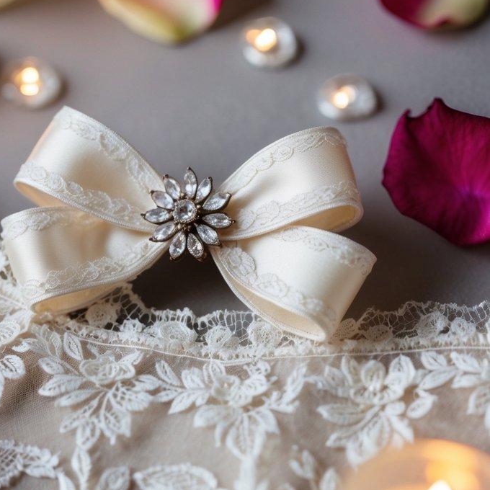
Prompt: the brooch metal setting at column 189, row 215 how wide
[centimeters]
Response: 2.6 centimeters

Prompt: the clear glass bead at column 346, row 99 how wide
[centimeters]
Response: 1.9 centimeters

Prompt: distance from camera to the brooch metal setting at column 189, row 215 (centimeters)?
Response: 43.2 centimeters

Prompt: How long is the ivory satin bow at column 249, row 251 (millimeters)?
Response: 106 millimeters

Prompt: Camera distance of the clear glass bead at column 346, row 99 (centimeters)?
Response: 48.5 centimeters

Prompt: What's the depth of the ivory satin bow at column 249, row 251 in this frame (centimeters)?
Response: 43.3 centimeters

